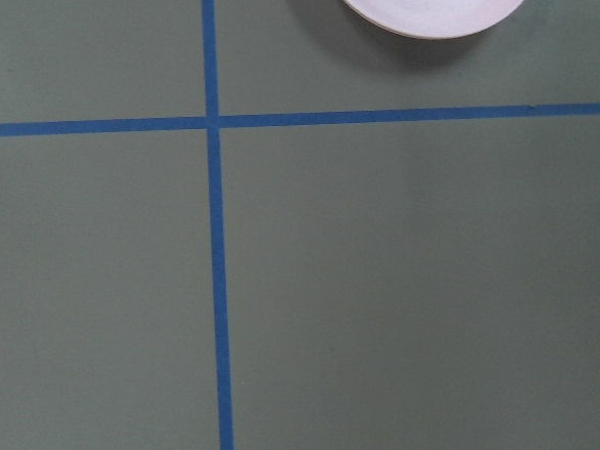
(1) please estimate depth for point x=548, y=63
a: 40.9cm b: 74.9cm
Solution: a
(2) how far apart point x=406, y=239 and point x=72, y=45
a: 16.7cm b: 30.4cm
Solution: b
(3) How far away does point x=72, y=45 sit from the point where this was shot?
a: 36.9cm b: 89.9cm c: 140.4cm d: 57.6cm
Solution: a
